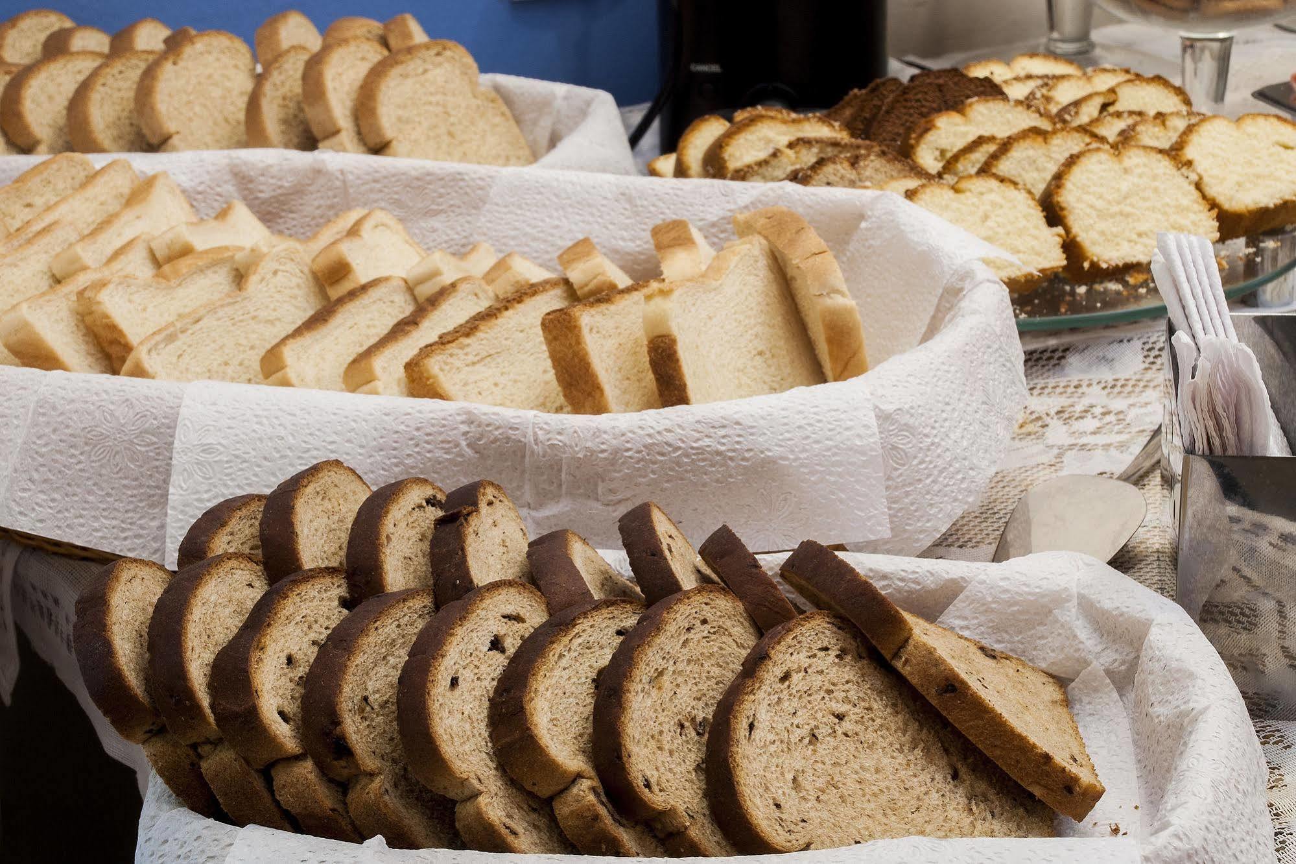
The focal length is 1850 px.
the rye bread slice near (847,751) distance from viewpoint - 59.5 cm
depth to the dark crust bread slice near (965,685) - 58.2 cm
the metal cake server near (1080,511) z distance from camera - 74.9 cm
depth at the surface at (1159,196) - 97.5 cm
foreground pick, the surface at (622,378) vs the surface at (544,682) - the surface at (544,682)
